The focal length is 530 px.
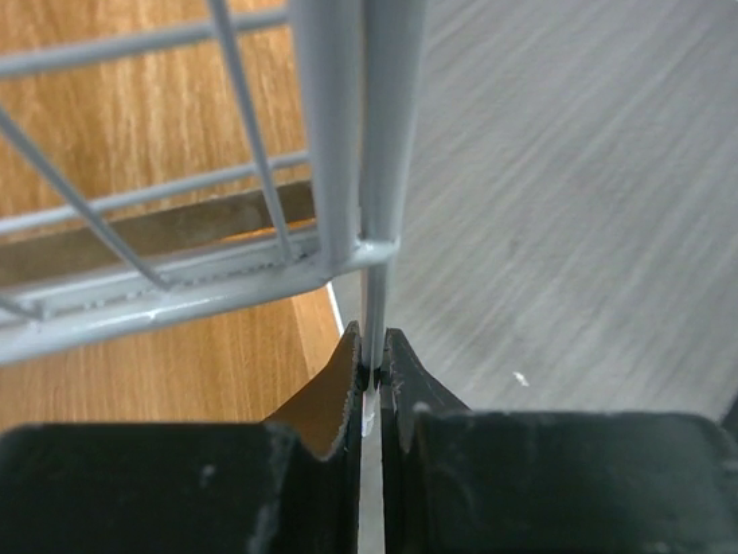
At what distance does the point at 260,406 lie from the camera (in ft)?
0.88

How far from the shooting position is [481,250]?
0.31 meters

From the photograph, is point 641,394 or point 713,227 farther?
point 713,227

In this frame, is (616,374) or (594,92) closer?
(616,374)

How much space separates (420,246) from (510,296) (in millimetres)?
60

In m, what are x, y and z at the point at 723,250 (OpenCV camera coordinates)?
(0.222, -0.016, 0.319)

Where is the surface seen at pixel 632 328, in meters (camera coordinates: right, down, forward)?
(0.153, 0.030, 0.300)

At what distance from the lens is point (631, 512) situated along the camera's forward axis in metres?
0.03

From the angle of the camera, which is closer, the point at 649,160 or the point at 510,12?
the point at 649,160

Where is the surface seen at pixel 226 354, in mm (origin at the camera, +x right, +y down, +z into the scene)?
(-73, 39, 272)

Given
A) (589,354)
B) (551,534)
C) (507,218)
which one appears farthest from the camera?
(507,218)

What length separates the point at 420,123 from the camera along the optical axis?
0.34 m

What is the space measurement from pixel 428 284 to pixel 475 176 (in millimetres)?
80

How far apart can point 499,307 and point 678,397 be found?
0.11 metres

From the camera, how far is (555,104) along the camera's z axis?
1.160ft

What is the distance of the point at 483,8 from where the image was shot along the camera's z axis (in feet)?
1.25

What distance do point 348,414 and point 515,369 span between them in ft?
0.73

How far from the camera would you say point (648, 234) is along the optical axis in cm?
32.1

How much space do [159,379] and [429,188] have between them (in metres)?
0.19

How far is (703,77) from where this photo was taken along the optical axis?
1.206 feet

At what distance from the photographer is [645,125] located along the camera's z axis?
1.150ft

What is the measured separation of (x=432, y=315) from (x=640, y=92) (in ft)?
0.74

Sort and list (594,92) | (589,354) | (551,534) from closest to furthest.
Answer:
(551,534) < (589,354) < (594,92)
